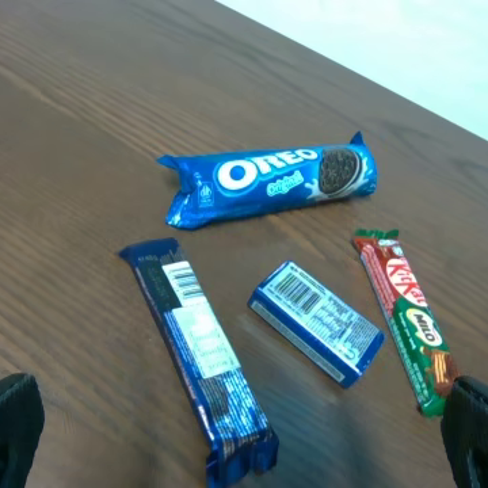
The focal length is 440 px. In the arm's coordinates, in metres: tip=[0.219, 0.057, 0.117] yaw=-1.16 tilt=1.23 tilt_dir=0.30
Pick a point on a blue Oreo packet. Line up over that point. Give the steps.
Blue Oreo packet: pixel (246, 183)
Going straight down, the gripper lands: below the picture
Gap right in the picture ≈ 0.032 m
Gap up in the picture ≈ 0.194 m
Picture right, in the arm's axes = (cos(yaw), sin(yaw)) = (cos(-1.16), sin(-1.16)) = (0.399, -0.917)
Picture up, in the arm's axes = (-sin(yaw), cos(yaw)) = (0.917, 0.399)
Move = gap right × picture right + gap up × picture up = 0.032 × (0.399, -0.917) + 0.194 × (0.917, 0.399) = (0.191, 0.048) m
New position = tip + move = (0.219, 0.057) + (0.191, 0.048) = (0.410, 0.105) m
Distance to move = √(0.191² + 0.048²) = 0.197 m
Lined up before the move (within 0.02 m)? 0.197 ≥ 0.02, so no
